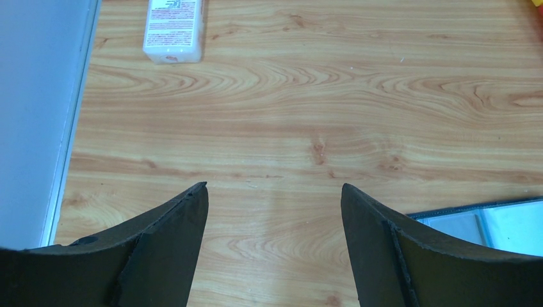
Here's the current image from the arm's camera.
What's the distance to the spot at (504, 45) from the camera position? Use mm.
341 millimeters, roughly.
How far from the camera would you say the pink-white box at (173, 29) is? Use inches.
Maybe 13.8 inches.
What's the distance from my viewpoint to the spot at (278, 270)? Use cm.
It's about 31.4 centimeters away.
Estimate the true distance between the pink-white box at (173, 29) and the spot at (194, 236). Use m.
~0.317 meters
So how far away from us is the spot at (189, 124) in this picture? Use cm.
35.5 centimeters, roughly.
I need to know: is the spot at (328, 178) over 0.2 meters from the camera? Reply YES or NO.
YES.
